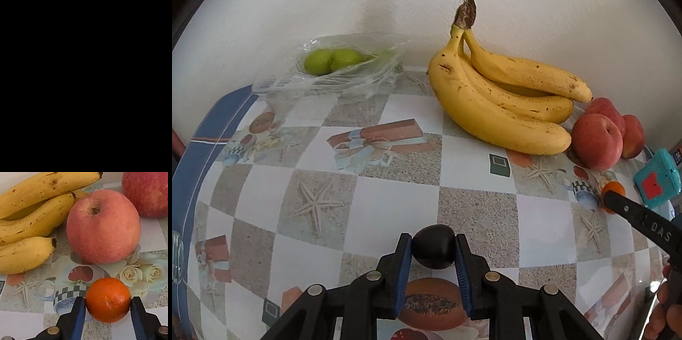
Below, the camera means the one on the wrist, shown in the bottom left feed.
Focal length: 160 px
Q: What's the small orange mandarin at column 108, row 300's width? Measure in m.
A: 0.036m
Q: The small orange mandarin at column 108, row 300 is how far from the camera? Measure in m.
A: 0.111m
